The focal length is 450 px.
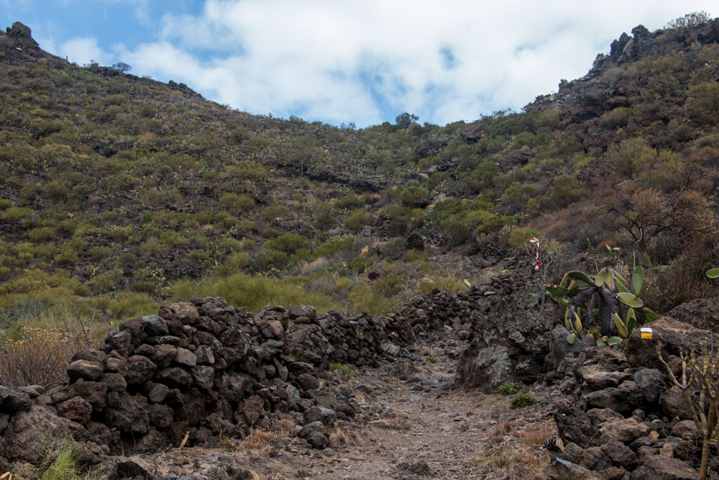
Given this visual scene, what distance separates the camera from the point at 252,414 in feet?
15.3

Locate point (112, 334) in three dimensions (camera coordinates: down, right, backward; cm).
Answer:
(84, -219, -397)

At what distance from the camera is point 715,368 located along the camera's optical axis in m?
2.32

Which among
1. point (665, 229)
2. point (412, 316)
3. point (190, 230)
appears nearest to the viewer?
point (665, 229)

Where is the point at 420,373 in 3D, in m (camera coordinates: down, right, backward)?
(2.41, 1.12, -8.12)

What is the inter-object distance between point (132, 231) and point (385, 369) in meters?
18.5

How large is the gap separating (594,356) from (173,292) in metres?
13.7

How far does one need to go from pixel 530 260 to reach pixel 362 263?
6.51 meters

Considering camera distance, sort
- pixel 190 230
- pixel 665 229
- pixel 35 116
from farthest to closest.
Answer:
pixel 35 116, pixel 190 230, pixel 665 229

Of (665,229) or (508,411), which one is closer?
(508,411)

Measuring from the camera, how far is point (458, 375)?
7273mm

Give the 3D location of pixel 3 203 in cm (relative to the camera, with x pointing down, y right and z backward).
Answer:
(-186, -1806, -2272)

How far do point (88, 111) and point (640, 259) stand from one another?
42403 millimetres

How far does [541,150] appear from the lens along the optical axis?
29500 mm

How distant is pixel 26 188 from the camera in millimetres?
24375

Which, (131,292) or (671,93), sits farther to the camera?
(671,93)

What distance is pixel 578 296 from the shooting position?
6.46 metres

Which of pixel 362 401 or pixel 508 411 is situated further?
pixel 362 401

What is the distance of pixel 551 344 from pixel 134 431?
499cm

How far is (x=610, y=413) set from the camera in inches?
134

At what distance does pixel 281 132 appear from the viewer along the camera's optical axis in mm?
44562

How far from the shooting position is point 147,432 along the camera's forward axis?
12.2ft

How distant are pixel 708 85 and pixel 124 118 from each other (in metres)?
40.7
